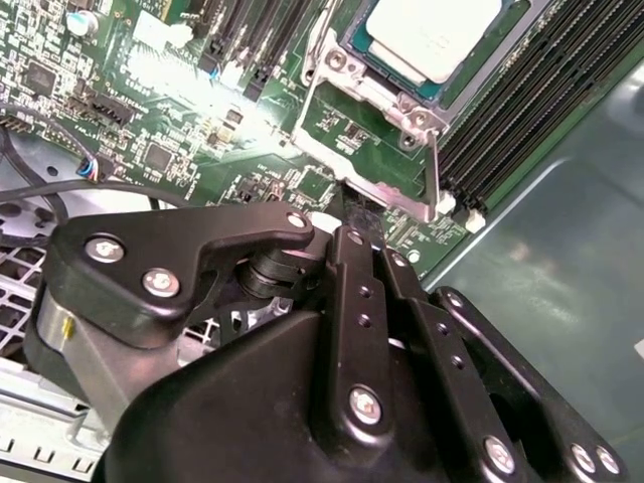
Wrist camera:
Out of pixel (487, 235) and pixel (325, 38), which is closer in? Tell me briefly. Pixel (325, 38) is closer.
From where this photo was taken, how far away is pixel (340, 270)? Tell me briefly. Its depth is about 0.098 m.
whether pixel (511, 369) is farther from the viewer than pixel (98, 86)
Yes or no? No
